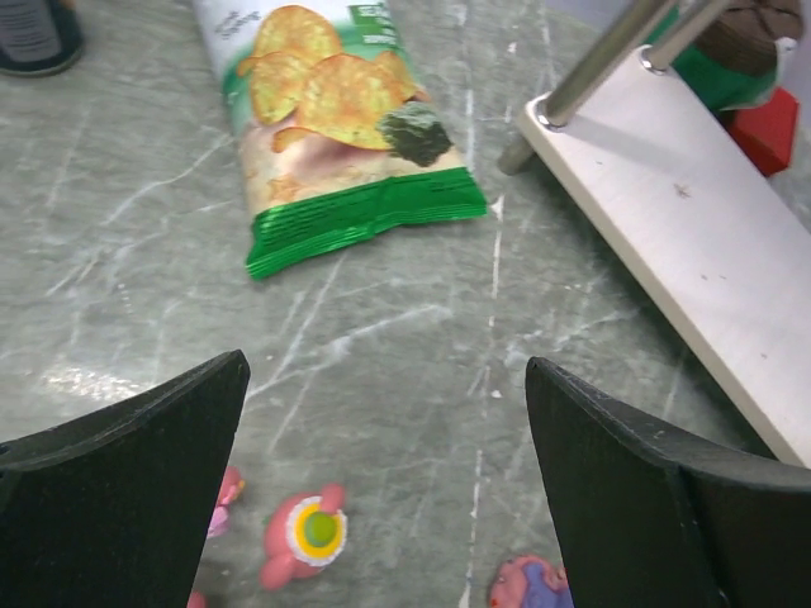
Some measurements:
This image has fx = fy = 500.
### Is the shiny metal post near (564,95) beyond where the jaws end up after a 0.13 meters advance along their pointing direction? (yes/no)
Yes.

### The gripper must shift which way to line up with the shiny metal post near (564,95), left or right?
right

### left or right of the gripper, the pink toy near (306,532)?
left

